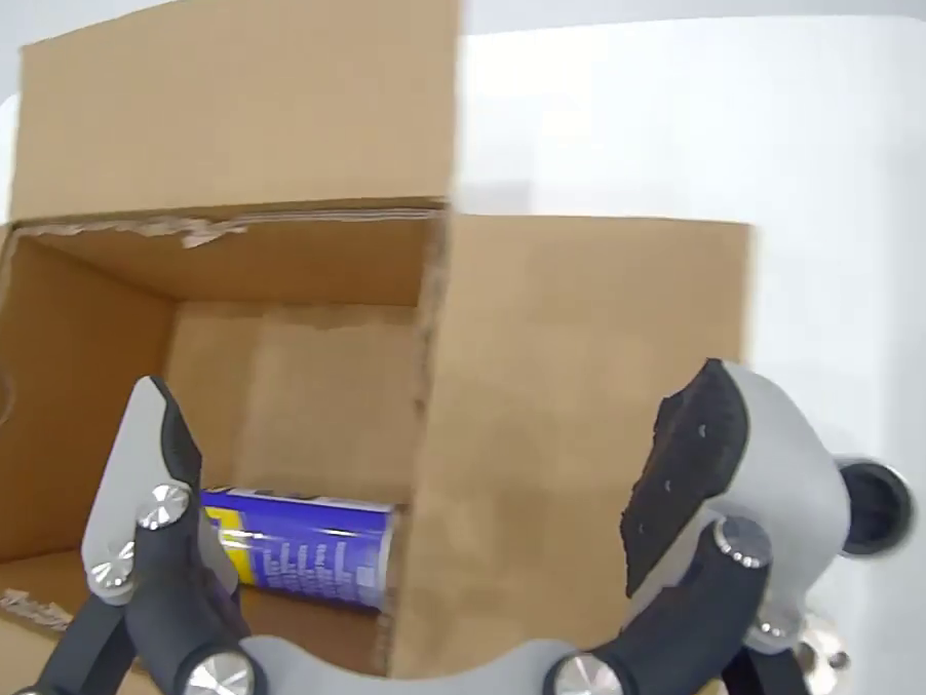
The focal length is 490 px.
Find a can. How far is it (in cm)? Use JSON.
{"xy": [300, 550], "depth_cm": 30.1}
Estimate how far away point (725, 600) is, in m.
0.062
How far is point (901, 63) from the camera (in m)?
0.324
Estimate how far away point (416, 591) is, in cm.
19.7
